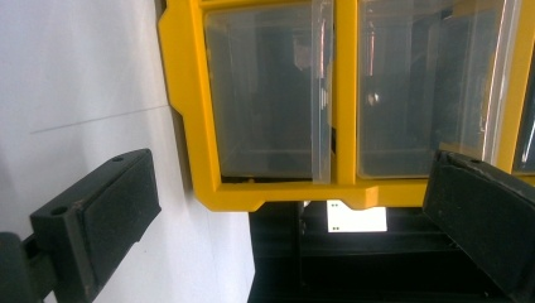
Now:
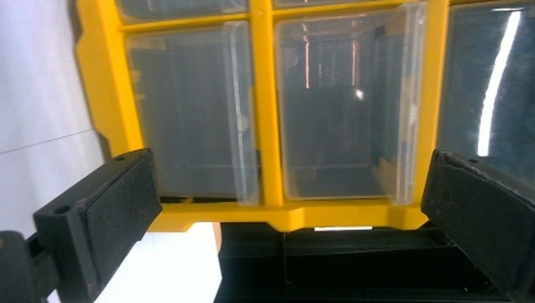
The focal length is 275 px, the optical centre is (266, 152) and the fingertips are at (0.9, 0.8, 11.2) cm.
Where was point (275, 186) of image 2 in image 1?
[350, 164]
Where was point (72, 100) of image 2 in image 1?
[154, 74]
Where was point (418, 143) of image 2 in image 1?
[503, 120]
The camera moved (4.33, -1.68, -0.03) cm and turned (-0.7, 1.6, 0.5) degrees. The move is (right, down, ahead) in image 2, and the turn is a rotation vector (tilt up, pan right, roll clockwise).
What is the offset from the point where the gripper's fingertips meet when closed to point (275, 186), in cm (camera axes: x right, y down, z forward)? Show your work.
In image 1: (350, 164)
Lens distortion: small
With the camera's turn undone = (350, 164) rotated by (0.7, -1.6, -0.5) degrees = (342, 160)
Shift in x = 342 - 275 = 67 px
Pixels from centre = 342 - 266 = 76 px
Depth = (focal length · move right - pixels from centre · move ahead) / shift = (275 · 4.33 - 76 · (-0.03)) / 67 = (1190.75 - (-2.28)) / 67 = 1193.03 / 67 = 17.8 cm
Right of the camera = (x - centre x) · depth / focal length = (275 - 266) · 17.8 / 275 = 0.6 cm
Down from the camera = (y - centre y) · depth / focal length = (186 - 152) · 17.8 / 275 = 2.2 cm
From the fingertips = (right, down, depth) - fingertips = (0.6, 2.2, 17.8) - (0.9, 0.8, 11.2) = (-0.3, 1.4, 6.6) cm
Between the fingers? no
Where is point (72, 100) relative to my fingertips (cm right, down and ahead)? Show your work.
In image 1: (154, 74)
Lens distortion: small
With the camera's turn undone = (154, 74) rotated by (0.7, -1.6, -0.5) degrees = (144, 70)
Shift in x = 144 - 72 = 72 px
Pixels from centre = 144 - 266 = -122 px
Depth = (focal length · move right - pixels from centre · move ahead) / shift = (275 · 4.33 - (-122) · (-0.03)) / 72 = (1190.75 - 3.66) / 72 = 1187.09 / 72 = 16.5 cm
Right of the camera ≈ -11.8 cm
Down from the camera ≈ -3.2 cm
From the fingertips = (right, down, depth) - fingertips = (-11.8, -3.2, 16.5) - (0.9, 0.8, 11.2) = (-12.7, -4.0, 5.3) cm
Between the fingers? no
